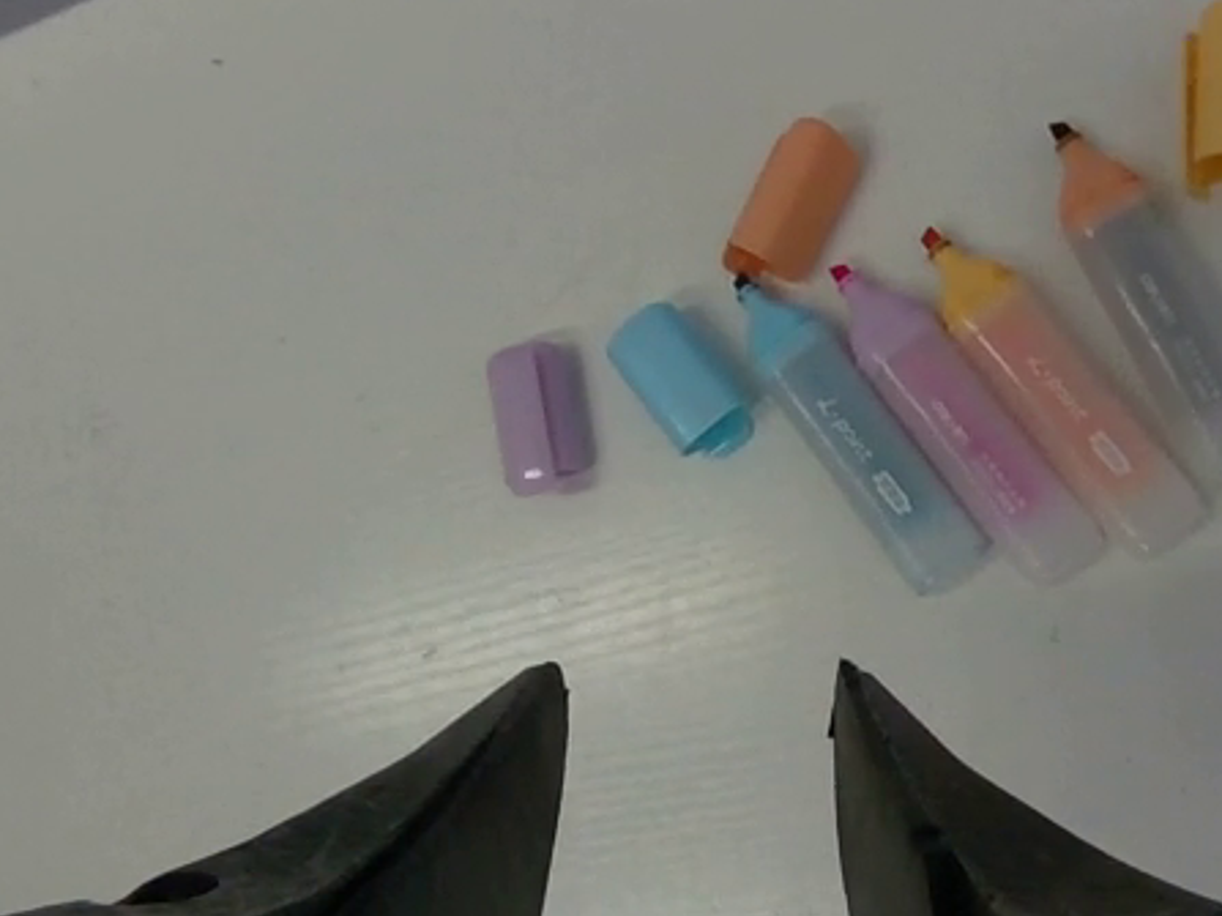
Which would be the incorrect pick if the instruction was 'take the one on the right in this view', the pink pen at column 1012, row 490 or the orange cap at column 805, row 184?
the orange cap

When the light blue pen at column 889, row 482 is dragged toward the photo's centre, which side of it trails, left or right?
right

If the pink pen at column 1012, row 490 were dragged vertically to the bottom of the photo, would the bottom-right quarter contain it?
yes

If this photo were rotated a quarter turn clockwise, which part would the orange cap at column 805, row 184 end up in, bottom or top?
bottom

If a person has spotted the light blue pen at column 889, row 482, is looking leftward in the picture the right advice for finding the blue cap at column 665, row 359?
yes

